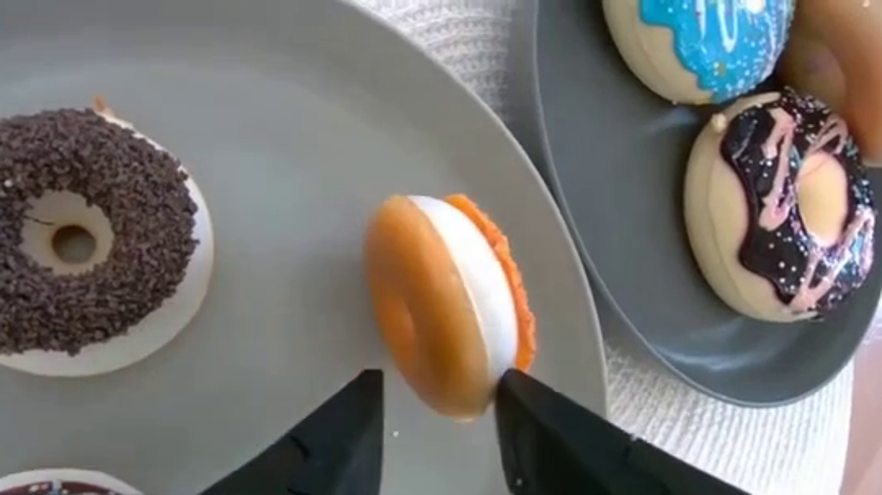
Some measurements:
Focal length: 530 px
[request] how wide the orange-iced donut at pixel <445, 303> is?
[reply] roughly 1.3 inches
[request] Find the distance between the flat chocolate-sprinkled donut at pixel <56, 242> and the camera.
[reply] roughly 3.7 inches
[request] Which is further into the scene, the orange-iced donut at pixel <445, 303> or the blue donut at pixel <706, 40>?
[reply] the blue donut
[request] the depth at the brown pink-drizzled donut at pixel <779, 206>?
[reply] roughly 6.8 inches
